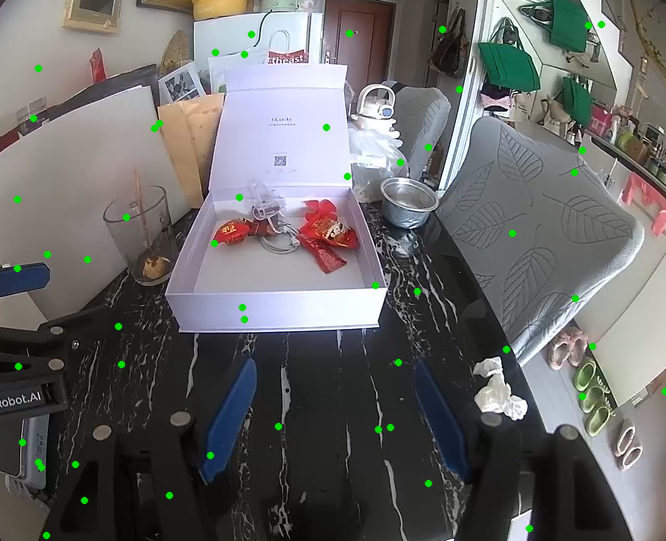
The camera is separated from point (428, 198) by 47.2 centimeters.
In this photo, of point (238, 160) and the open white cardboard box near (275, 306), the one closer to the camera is the open white cardboard box near (275, 306).
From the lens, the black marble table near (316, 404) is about 24.4 centimeters away.
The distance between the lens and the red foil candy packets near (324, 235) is 38.1 centimeters.
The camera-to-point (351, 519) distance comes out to 16.6 centimeters.
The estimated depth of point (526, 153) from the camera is 45.3 centimeters.
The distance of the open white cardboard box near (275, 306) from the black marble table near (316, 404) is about 10.1 centimeters.
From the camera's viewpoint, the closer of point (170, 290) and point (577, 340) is point (170, 290).
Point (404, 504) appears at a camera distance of 17.5 centimeters.
